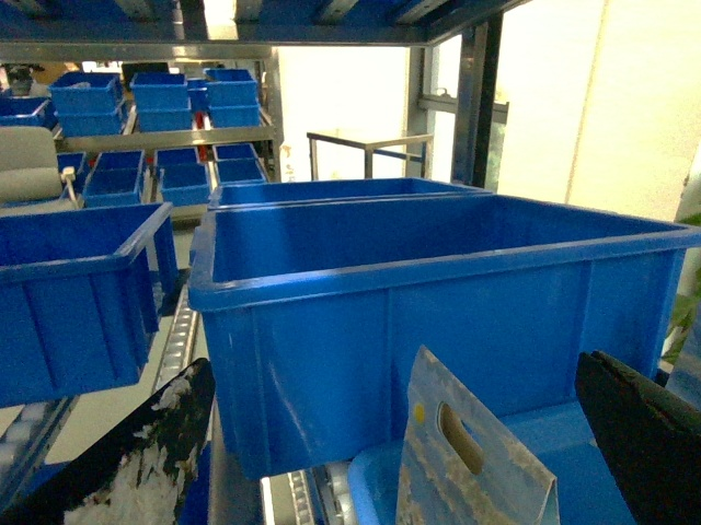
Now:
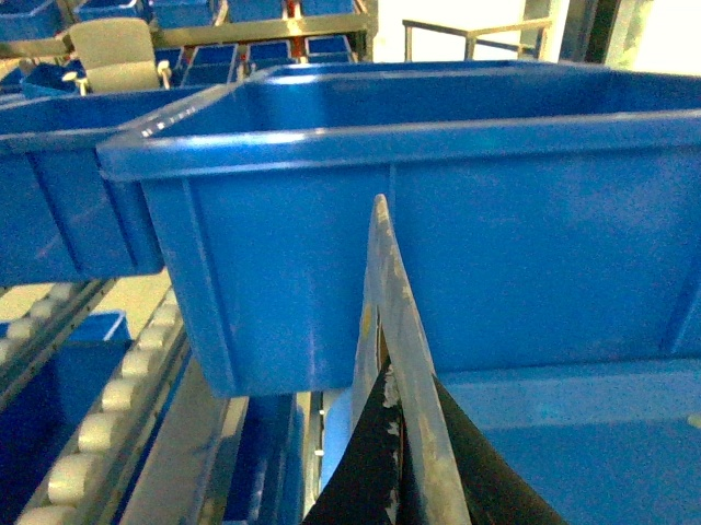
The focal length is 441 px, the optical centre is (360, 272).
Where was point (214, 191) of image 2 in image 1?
[269, 316]
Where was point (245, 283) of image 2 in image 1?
[284, 380]
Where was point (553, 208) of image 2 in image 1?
[486, 308]
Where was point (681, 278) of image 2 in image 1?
[567, 345]
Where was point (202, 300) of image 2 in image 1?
[249, 397]
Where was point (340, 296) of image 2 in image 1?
[351, 383]
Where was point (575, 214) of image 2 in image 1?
[500, 311]
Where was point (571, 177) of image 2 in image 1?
[495, 288]
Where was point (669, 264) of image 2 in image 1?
[558, 337]
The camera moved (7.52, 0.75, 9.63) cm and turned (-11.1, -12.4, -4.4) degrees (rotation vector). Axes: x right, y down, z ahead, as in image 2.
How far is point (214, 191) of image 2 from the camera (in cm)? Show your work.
Match in image 1: (269, 316)
Lens distortion: small
Without the rotation = (269, 316) rotated by (11.1, 12.4, 4.4) degrees = (366, 227)
Shift in x = 366 − 214 = 152 px
Pixels from centre = 366 − 360 = 6 px
Depth = (focal length × move right − pixels from centre × move ahead) ÷ shift = (441 × 7.52 − 6 × 9.63) ÷ 152 = (3316.32 − 57.78) ÷ 152 = 3258.54 ÷ 152 = 21.4 cm
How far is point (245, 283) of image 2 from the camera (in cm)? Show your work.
Match in image 1: (284, 380)
Lens distortion: small
Without the rotation = (284, 380) rotated by (11.1, 12.4, 4.4) degrees = (377, 289)
Shift in x = 377 − 245 = 132 px
Pixels from centre = 377 − 360 = 17 px
Depth = (focal length × move right − pixels from centre × move ahead) ÷ shift = (441 × 7.52 − 17 × 9.63) ÷ 132 = (3316.32 − 163.71) ÷ 132 = 3152.61 ÷ 132 = 23.9 cm
